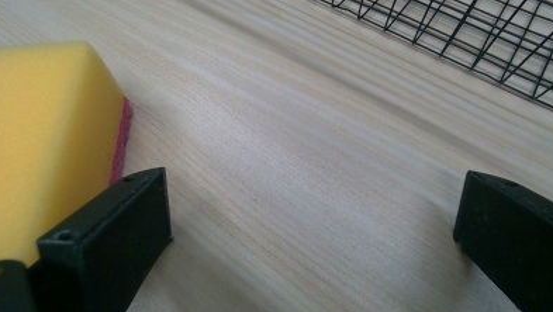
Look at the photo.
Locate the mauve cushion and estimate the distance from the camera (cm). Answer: The camera can't see the mauve cushion from here.
Is there a sponge in view? Answer: yes
